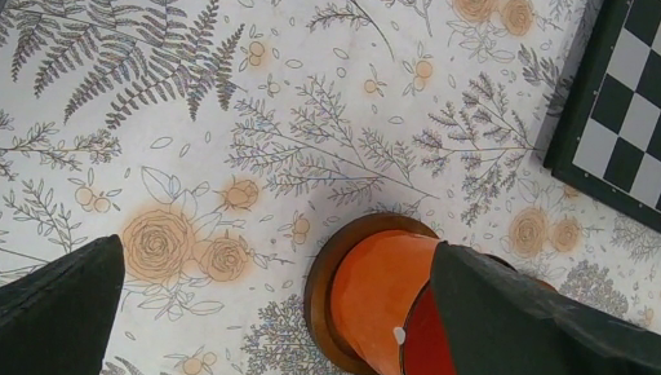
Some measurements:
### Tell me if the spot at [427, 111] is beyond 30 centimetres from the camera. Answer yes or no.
yes

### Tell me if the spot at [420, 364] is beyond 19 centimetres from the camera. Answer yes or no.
yes

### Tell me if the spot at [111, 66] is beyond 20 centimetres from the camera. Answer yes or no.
yes

